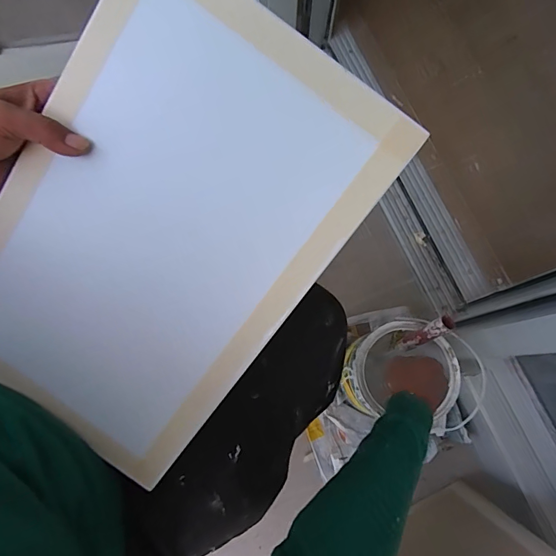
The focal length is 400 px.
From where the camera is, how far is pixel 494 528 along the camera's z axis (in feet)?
2.236

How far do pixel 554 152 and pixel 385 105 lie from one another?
0.854m

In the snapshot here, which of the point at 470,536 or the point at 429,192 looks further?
the point at 429,192

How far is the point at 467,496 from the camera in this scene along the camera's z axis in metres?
0.746

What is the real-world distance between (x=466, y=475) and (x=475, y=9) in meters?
1.127

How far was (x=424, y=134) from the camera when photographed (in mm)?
297

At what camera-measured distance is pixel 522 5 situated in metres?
1.054

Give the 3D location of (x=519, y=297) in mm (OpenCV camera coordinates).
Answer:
(378, 30, 627)

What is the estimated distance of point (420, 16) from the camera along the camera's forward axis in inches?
40.39

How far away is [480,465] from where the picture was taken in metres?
0.783

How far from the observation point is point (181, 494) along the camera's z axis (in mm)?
390

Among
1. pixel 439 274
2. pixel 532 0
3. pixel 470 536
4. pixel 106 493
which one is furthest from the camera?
pixel 532 0

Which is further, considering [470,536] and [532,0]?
[532,0]

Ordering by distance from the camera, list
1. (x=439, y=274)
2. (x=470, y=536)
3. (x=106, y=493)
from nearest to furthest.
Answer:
(x=106, y=493) → (x=470, y=536) → (x=439, y=274)

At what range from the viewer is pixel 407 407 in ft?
1.668

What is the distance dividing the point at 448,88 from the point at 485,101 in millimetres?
96

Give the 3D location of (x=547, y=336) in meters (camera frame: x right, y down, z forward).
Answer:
(0.358, 0.078, 0.533)

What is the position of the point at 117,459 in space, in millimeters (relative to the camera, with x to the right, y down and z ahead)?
(-157, 176, 390)

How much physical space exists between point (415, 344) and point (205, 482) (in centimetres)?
40.1

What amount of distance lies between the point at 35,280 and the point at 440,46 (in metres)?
1.071

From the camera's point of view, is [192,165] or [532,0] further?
[532,0]

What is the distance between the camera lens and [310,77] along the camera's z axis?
305 mm

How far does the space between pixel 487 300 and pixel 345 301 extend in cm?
28.3
